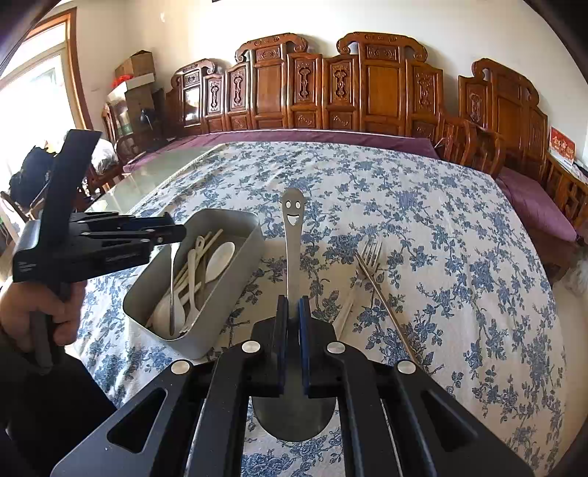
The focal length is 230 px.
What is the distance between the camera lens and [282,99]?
1206mm

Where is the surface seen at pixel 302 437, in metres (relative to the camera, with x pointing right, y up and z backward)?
(0.005, -0.094, -0.083)

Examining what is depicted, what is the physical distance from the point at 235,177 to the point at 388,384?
1.825 ft

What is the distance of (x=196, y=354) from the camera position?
0.214m

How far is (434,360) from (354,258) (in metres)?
0.178

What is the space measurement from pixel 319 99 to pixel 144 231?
1.324 metres

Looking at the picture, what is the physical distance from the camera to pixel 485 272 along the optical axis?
0.257m

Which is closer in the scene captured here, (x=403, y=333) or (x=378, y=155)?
(x=403, y=333)

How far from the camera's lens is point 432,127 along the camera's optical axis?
0.949 meters

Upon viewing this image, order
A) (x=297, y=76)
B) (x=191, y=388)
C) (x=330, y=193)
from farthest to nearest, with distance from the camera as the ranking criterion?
1. (x=297, y=76)
2. (x=330, y=193)
3. (x=191, y=388)

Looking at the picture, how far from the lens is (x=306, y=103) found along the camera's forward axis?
1.169 meters

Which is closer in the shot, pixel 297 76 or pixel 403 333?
pixel 403 333

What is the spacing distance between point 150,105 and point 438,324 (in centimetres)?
236.5

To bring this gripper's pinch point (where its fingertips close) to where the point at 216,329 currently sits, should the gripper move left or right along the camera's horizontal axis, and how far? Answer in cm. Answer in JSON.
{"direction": "left", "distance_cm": 8.7}

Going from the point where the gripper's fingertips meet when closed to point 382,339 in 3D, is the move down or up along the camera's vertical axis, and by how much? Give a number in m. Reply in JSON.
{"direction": "down", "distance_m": 0.064}

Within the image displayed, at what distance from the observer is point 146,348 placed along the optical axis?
228mm

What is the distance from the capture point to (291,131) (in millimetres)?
1212

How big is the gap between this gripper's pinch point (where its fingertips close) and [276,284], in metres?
0.165

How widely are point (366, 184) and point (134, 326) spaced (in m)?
0.505

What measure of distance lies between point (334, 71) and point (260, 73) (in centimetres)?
49.7

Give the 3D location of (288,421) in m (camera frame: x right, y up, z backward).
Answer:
(-0.002, -0.084, -0.085)

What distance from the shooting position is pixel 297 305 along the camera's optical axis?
117 millimetres

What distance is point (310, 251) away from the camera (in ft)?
1.084

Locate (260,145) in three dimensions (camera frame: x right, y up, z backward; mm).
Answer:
(-112, 354, -720)

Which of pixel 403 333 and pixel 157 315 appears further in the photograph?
pixel 157 315

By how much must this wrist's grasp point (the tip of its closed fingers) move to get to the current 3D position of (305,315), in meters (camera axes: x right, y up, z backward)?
(0.005, 0.005, 0.026)

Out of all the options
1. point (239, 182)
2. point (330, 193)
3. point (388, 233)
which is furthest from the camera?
point (239, 182)
